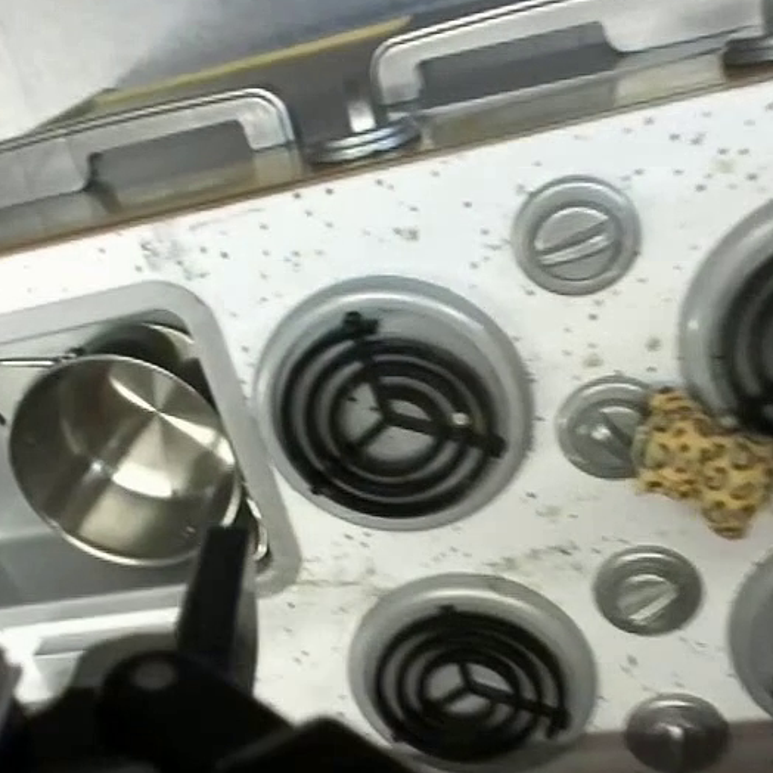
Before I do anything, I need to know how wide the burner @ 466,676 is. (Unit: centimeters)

10.6 centimeters

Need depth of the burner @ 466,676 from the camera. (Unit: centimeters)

60.1 centimeters

